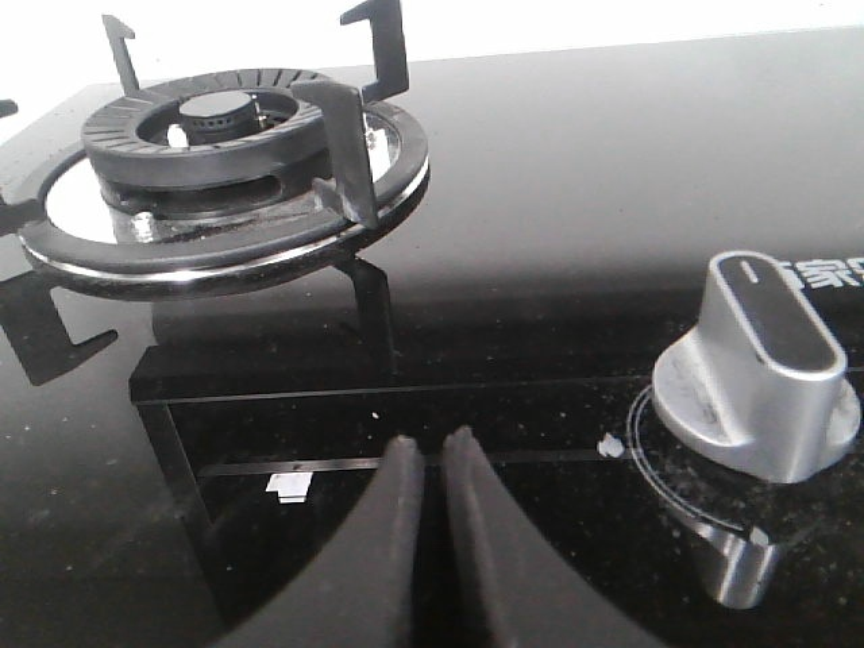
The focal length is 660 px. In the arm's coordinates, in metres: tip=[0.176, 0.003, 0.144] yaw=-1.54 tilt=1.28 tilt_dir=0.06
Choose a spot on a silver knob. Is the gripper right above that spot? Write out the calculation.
Silver knob: pixel (763, 371)
Where the gripper would land: (439, 590)
Offset right in the image ≈ 0.066 m
Offset up in the image ≈ 0.024 m
Image right, in the arm's axes = (cos(yaw), sin(yaw)) = (cos(-1.54), sin(-1.54)) = (0.031, -1.000)
Image up, in the arm's axes = (-sin(yaw), cos(yaw)) = (1.000, 0.031)
Move = offset right * image right + offset up * image up = 0.066 * (0.031, -1.000) + 0.024 * (1.000, 0.031) = (0.026, -0.065) m
Goal = tip + move = (0.176, 0.003) + (0.026, -0.065) = (0.202, -0.062) m
Length of the move = sqrt(0.026^2 + (-0.065)^2) = 0.070 m
Lined up (within 0.02 m)? 0.070 >= 0.02, so no
